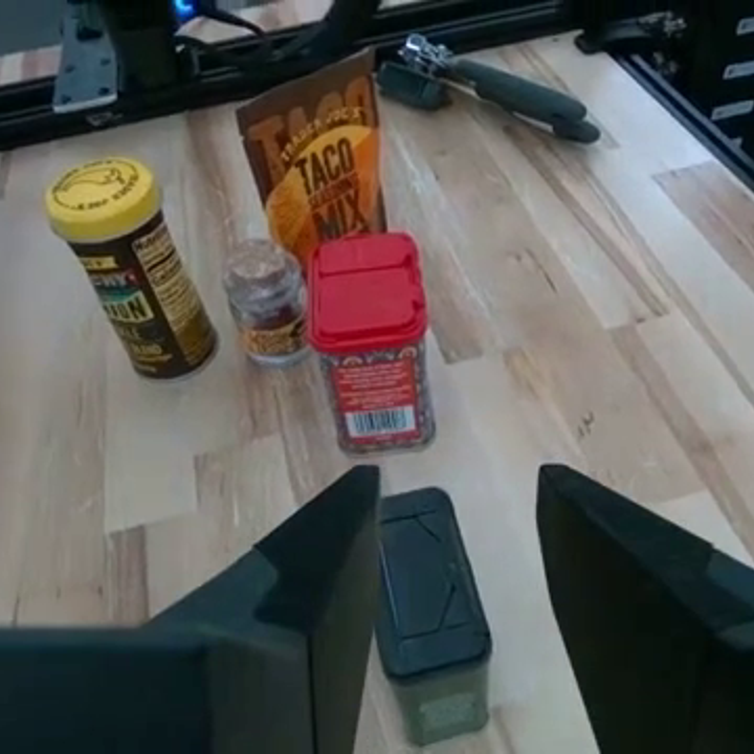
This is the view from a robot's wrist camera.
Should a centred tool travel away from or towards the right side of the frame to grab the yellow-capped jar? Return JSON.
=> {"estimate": "away from"}
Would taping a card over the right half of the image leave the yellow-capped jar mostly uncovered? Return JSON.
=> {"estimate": "yes"}
